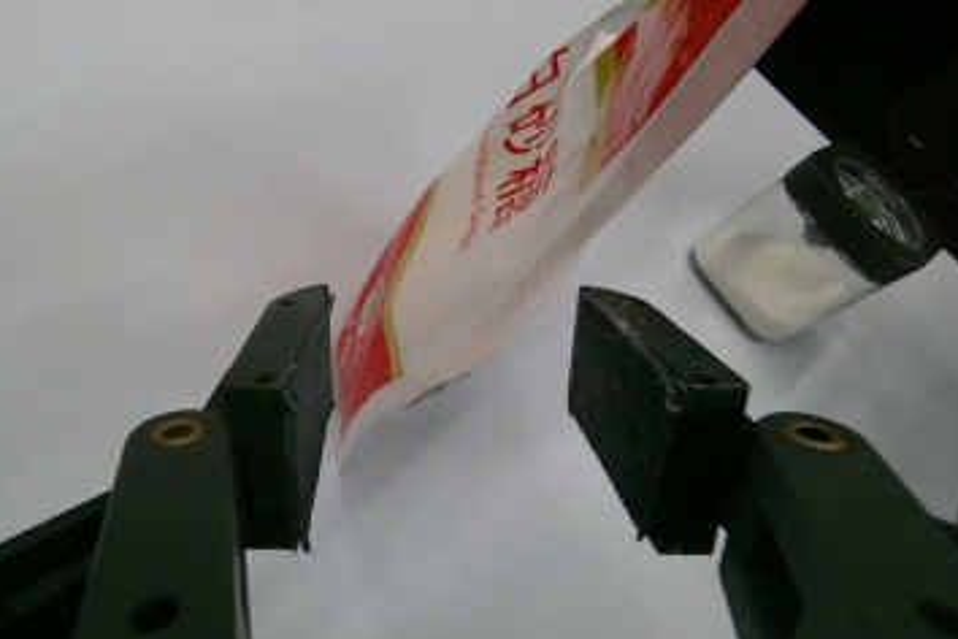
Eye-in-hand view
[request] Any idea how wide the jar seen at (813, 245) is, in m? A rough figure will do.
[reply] ~0.07m.
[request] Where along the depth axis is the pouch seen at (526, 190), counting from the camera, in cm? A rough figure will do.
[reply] ~14cm.
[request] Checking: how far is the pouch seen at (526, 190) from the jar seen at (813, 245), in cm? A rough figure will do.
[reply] ~23cm.
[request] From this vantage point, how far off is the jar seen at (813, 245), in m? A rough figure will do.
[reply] ~0.29m.
